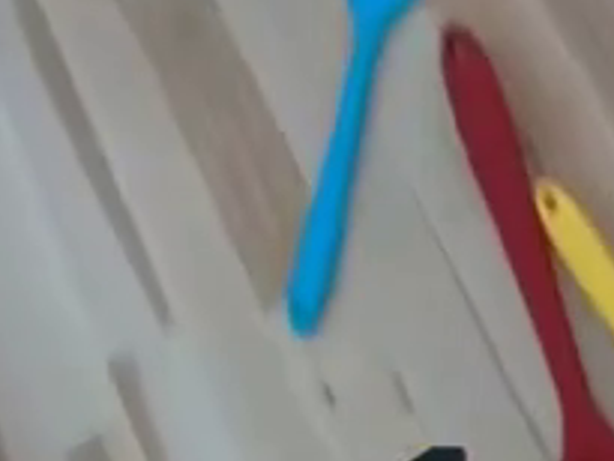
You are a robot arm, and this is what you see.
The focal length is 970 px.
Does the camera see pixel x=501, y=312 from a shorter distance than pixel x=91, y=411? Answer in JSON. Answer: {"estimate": true}
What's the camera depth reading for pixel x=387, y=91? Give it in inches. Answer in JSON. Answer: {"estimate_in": 17.5}
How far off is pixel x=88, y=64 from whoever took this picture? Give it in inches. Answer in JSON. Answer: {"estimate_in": 21.4}
